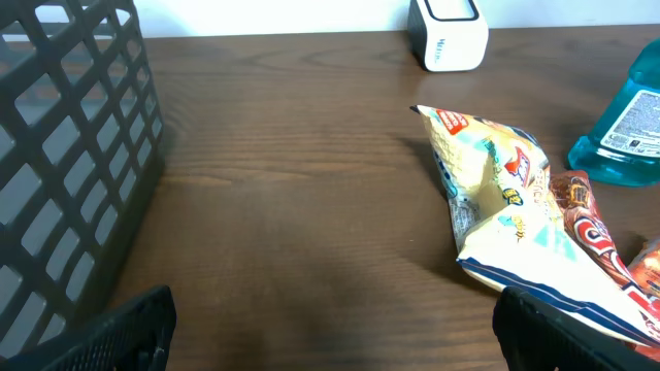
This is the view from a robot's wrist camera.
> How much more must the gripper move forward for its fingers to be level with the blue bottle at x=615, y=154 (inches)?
about 8.4 inches
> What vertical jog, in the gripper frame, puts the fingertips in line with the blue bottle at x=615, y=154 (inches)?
down: 1.4 inches
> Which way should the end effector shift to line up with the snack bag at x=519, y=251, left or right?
right
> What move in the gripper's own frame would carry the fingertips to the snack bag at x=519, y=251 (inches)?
right: 4.1 inches, then down: 1.6 inches, then forward: 3.1 inches
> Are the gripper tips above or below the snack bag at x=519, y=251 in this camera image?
below
